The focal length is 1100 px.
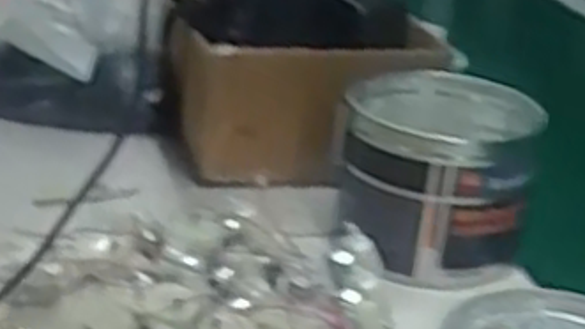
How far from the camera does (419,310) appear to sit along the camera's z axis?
2.181 feet

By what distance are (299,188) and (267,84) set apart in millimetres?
84

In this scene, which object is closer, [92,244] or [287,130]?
[92,244]

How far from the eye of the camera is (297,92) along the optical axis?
76.7 centimetres

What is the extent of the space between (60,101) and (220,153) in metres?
0.146

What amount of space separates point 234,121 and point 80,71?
147mm

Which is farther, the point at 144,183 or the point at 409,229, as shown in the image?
the point at 144,183

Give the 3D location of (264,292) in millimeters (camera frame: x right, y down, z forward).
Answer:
(-16, 71, 607)

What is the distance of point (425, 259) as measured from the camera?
685 mm

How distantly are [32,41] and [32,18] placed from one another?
0.170 feet

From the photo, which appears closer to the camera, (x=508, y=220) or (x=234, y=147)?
(x=508, y=220)

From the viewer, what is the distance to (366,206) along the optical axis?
27.10 inches

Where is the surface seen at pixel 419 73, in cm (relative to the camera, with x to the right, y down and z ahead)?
(8.8, -6.3, 76.1)

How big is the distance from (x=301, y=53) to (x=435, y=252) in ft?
0.551

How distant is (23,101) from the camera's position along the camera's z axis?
0.866 metres

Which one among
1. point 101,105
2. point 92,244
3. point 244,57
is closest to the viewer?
point 92,244

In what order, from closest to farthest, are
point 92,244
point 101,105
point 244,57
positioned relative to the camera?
point 92,244 < point 244,57 < point 101,105

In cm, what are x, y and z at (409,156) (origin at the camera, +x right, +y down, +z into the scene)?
(7.0, -0.5, 66.0)

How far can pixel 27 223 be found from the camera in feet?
2.380

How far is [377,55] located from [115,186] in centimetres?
21.1

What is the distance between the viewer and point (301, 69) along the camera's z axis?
0.759 meters

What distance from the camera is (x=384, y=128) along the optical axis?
664mm

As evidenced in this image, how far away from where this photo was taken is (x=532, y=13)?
4.964ft
